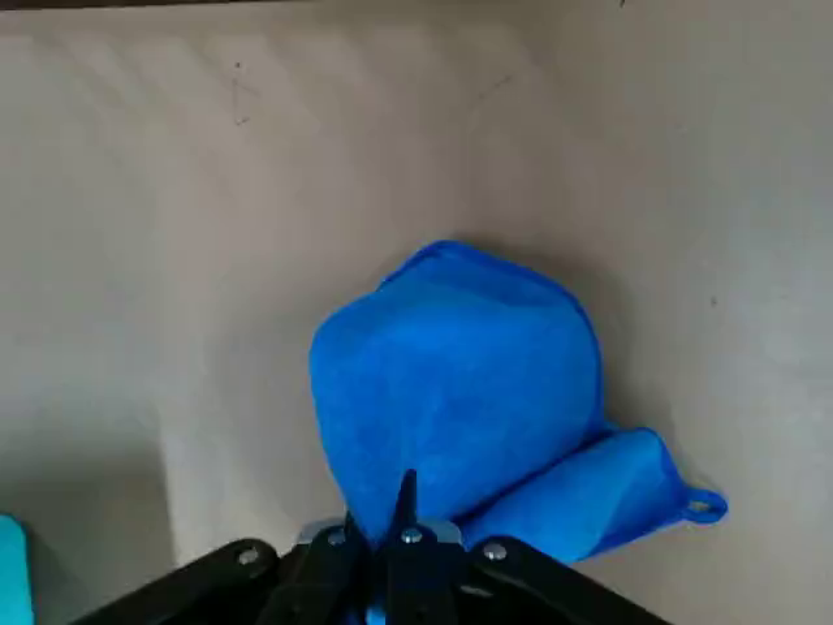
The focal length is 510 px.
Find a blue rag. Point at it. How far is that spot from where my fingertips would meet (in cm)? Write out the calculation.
Where the fingertips would meet: pixel (390, 491), depth ≈ 15.6 cm
Blue rag: pixel (458, 374), depth ≈ 19.6 cm
Ahead = object depth - fingertip depth = 19.6 - 15.6 = 4.0 cm
Right of the fingertips ≈ 2.4 cm
Down from the fingertips ≈ -3.1 cm
Distance = √(ahead² + right² + down²) = √(4.0² + 2.4² + (-3.1)²) = 5.6 cm
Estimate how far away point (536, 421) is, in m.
0.217
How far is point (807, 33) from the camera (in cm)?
24.2
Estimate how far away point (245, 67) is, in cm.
24.7
